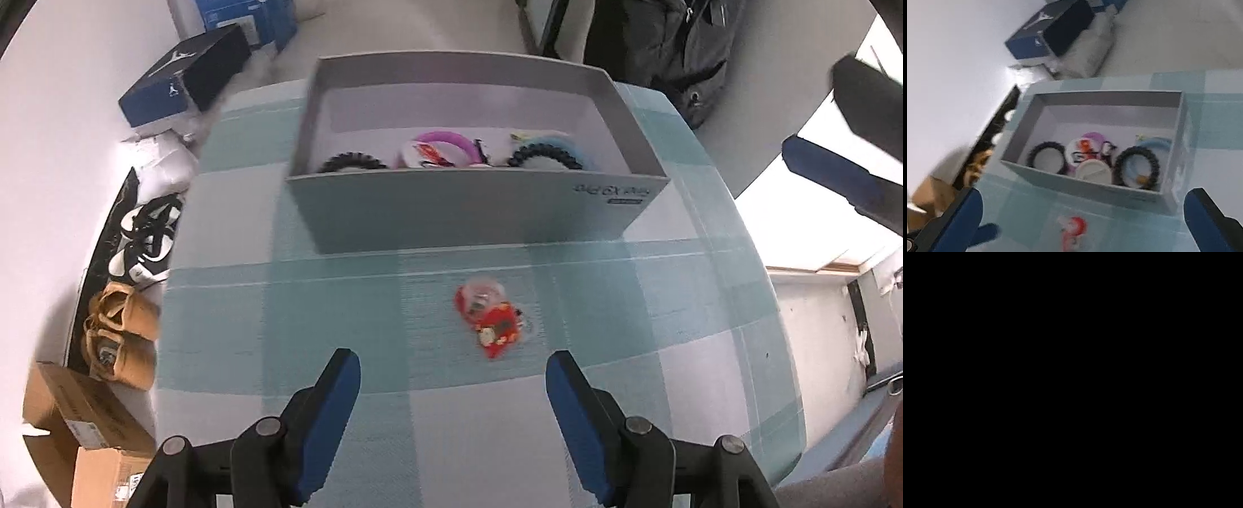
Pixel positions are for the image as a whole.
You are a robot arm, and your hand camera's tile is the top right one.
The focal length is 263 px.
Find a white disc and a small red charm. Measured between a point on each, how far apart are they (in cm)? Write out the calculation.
White disc: at (1094, 173), depth ≈ 26.3 cm
Small red charm: at (1074, 232), depth ≈ 24.0 cm
Difference in the image plane ≈ 5.9 cm
Depth difference = 26.3 - 24.0 = 2.3 cm
Total distance = √(difference in the image plane² + depth difference²) = √(5.9² + 2.3²) = 6.3 cm
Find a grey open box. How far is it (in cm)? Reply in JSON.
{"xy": [1035, 170], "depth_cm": 24.1}
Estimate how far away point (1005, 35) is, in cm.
112.7
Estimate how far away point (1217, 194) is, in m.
0.208
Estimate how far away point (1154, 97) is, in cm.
24.0
